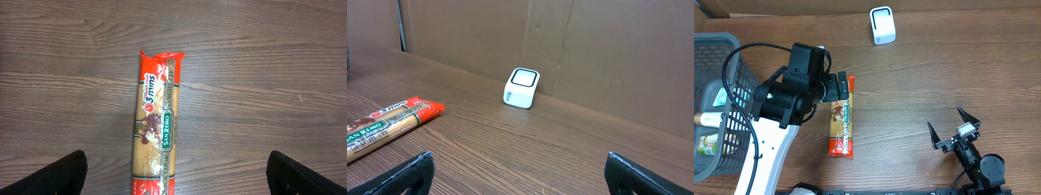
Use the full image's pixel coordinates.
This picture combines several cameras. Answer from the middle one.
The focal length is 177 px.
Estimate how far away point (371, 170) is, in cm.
27.9
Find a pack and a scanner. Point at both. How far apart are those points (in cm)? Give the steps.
Pack: pixel (384, 127), depth ~ 32.9 cm
Scanner: pixel (522, 87), depth ~ 52.0 cm
Gap across the image ~ 27.4 cm
Depth gap = 52.0 - 32.9 = 19.1 cm
Distance = sqrt(gap across the image**2 + depth gap**2) = sqrt(27.4**2 + 19.1**2) = 33.4 cm
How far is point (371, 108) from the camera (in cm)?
42.7
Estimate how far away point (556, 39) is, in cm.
58.1
